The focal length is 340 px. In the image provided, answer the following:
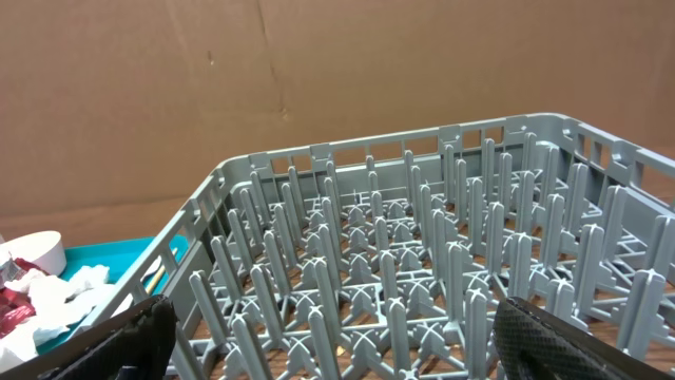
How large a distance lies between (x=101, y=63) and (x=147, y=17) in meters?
0.122

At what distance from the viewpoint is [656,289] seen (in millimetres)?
221

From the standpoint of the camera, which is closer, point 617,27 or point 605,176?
point 605,176

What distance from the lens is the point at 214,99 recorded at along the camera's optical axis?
59.0 cm

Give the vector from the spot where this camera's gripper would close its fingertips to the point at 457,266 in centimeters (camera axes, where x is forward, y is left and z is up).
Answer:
(17.2, -9.6, -2.6)

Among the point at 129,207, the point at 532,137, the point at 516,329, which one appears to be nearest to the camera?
the point at 516,329

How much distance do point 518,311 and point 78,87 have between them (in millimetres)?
750

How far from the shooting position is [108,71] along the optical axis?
584mm

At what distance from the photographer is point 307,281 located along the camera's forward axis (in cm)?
37.3

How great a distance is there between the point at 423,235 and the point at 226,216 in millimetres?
257

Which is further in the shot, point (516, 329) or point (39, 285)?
point (39, 285)

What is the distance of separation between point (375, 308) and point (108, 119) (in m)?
0.597

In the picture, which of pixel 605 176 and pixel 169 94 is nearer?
pixel 605 176

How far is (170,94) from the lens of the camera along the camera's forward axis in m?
0.592

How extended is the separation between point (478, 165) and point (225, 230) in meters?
0.362

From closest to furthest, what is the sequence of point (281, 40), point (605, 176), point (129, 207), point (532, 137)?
1. point (605, 176)
2. point (532, 137)
3. point (281, 40)
4. point (129, 207)

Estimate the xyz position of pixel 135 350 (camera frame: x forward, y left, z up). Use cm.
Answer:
(7.7, 4.5, -3.7)

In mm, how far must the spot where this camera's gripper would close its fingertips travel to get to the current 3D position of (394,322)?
150

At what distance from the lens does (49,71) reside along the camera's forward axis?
594 mm

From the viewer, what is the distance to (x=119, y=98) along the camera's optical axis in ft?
1.979

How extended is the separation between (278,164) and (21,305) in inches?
13.19

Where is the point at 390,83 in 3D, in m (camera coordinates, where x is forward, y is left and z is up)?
(0.558, -0.092, 0.171)

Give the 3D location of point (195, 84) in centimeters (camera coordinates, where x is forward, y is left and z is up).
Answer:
(58.1, 23.7, 17.7)

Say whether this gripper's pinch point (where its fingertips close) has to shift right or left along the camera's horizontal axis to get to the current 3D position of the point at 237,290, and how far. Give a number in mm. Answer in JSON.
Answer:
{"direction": "left", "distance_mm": 101}

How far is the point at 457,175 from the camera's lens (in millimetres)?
458

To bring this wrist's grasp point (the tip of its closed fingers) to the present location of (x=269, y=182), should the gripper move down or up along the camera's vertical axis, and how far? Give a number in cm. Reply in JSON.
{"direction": "up", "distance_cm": 4.5}

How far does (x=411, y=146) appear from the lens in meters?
0.587
